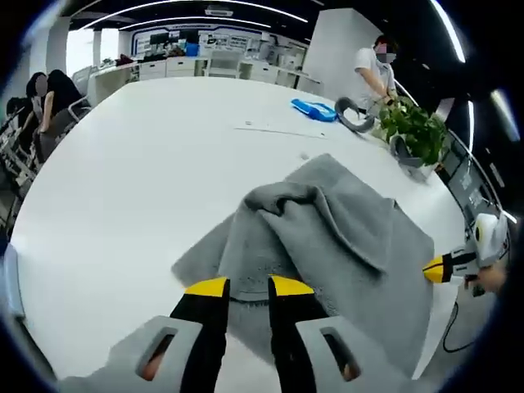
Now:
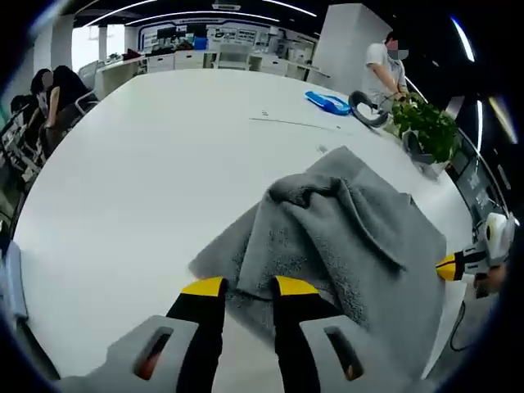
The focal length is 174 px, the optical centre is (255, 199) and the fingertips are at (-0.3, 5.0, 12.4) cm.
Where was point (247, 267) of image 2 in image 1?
[224, 272]
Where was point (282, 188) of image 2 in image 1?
[258, 197]
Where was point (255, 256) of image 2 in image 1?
[231, 262]
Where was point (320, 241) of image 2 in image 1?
[293, 247]
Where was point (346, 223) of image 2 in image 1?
[323, 230]
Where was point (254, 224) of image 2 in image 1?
[230, 231]
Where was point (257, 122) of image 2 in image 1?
[241, 131]
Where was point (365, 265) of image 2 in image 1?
[342, 271]
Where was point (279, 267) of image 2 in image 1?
[254, 271]
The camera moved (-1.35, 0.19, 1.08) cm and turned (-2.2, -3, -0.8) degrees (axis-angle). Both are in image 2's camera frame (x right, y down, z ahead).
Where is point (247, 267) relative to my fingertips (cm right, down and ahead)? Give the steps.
In image 1: (224, 272)
Lens distortion: too large to triangulate
Estimated depth ~ 12.5 cm
Right of the camera ~ -0.6 cm
Down from the camera ~ 5.2 cm
Offset = (right, down, depth) - fingertips = (-0.6, 5.2, 12.5) - (-0.3, 5.0, 12.4) = (-0.3, 0.2, 0.1) cm
Between the fingers? yes
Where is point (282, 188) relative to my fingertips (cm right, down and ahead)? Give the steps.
In image 1: (258, 197)
Lens distortion: small
Without the rotation = (258, 197) rotated by (2.2, 3, 0.8) degrees = (267, 190)
Disparity in x = 267 - 282 = -15 px
Pixels from centre = 267 - 255 = 12 px
Depth = (focal length * move right - pixels from centre * move ahead) / disparity = (174 * (-1.35) - 12 * 1.08) / (-15) = (-234.9 - 12.96) / (-15) = -247.86 / (-15) = 16.5 cm
Right of the camera = (x - centre x) * depth / focal length = (282 - 255) * 16.5 / 174 = 2.6 cm
Down from the camera = (y - centre y) * depth / focal length = (188 - 199) * 16.5 / 174 = -1.0 cm
Offset = (right, down, depth) - fingertips = (2.6, -1.0, 16.5) - (-0.3, 5.0, 12.4) = (2.9, -6.0, 4.1) cm
Between the fingers? no
